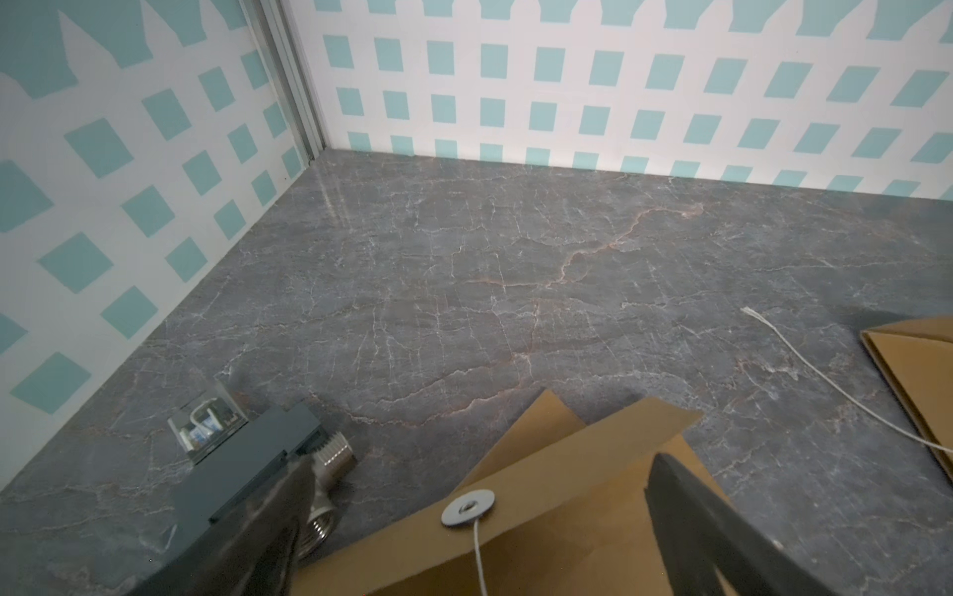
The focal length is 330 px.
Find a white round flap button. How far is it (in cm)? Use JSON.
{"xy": [471, 503], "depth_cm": 14.6}
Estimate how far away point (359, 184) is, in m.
0.363
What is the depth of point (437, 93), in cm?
39.2
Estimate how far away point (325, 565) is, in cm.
14.3
